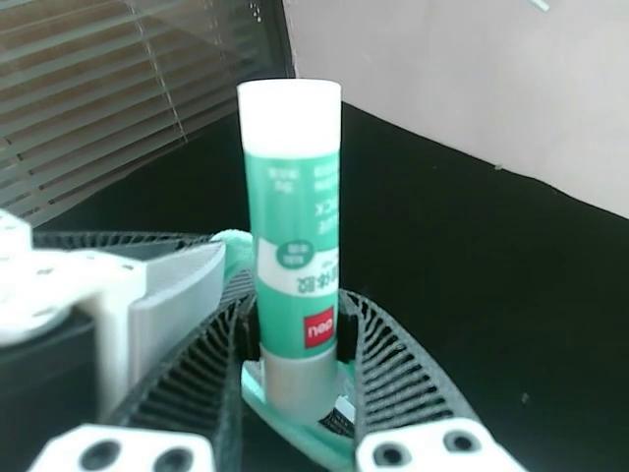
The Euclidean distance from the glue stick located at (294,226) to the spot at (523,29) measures 40.4 cm.
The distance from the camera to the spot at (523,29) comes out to 40.9 cm.
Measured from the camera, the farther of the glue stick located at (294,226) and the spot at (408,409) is the glue stick located at (294,226).
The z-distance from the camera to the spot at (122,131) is 56.8 cm.
